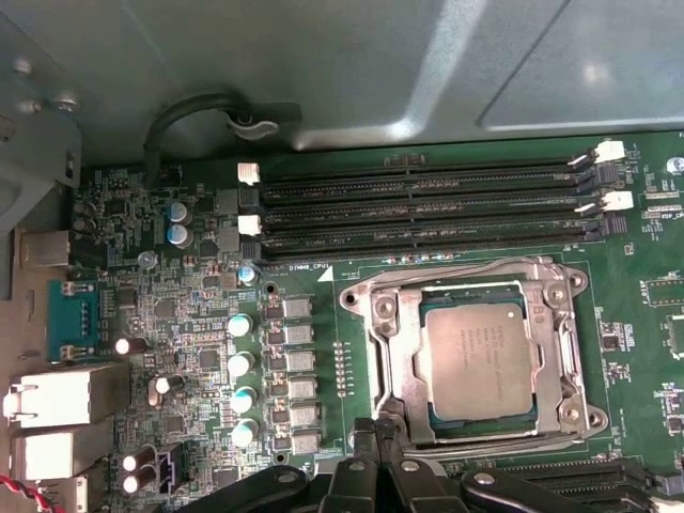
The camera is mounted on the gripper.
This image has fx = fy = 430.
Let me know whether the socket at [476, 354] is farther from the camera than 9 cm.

yes

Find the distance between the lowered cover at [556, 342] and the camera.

16.5 cm

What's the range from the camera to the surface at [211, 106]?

13.7 cm

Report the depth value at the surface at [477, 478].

10.0 cm

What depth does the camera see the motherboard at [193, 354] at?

16.8 cm

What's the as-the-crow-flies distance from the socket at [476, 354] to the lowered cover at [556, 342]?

3.3 cm

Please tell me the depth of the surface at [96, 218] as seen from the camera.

17.4 cm

